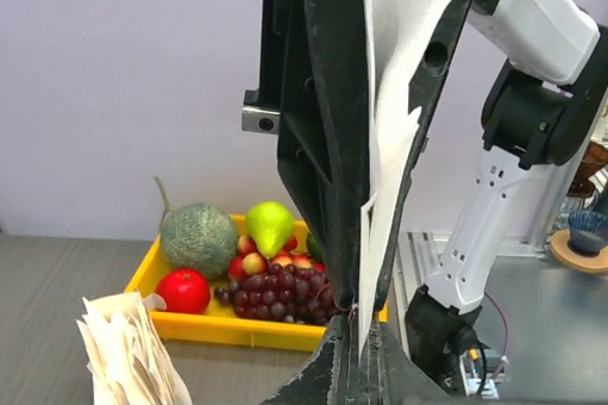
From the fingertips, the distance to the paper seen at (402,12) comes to 90 mm.
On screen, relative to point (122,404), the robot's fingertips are higher.
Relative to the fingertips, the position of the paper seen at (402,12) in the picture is higher.
